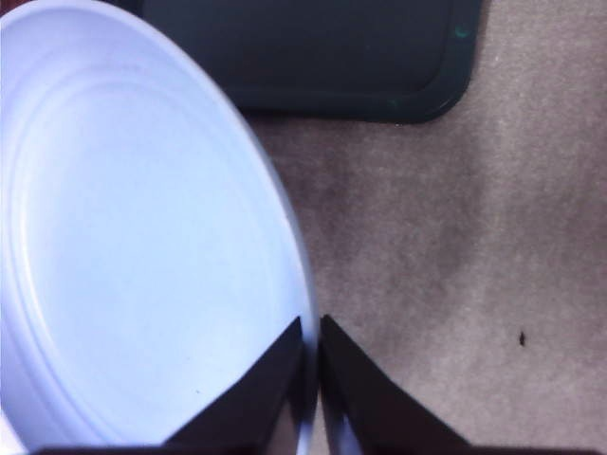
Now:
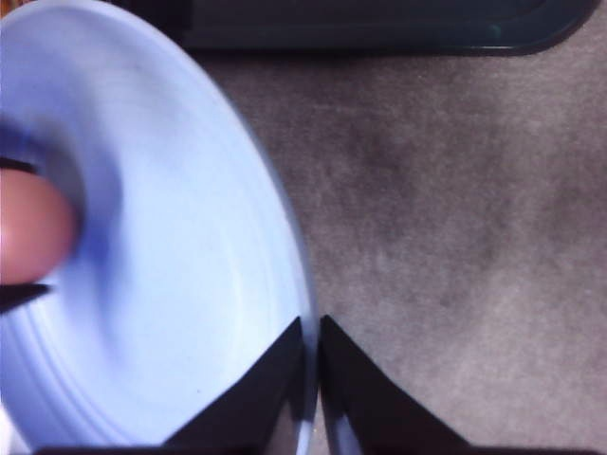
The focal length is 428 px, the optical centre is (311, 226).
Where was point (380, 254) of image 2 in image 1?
hidden
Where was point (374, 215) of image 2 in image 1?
hidden
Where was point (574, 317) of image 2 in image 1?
[457, 329]
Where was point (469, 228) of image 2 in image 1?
[377, 259]
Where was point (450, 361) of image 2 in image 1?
hidden
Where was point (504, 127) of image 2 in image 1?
[401, 178]
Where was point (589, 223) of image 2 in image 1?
[465, 253]
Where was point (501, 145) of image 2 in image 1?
[399, 192]
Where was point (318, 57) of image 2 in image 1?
[254, 115]
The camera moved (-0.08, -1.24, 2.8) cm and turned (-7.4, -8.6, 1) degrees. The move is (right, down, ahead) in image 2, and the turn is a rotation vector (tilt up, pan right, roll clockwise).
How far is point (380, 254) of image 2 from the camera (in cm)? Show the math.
Match in image 1: hidden, so can't triangulate
Estimated depth ~ 19.2 cm
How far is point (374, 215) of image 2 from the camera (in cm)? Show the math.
Match in image 1: hidden, so can't triangulate
Estimated depth ~ 19.3 cm
